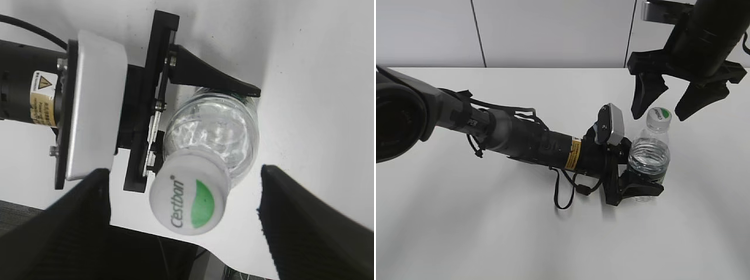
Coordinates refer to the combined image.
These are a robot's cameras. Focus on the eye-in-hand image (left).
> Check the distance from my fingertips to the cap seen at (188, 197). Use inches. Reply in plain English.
Approximately 0.4 inches.
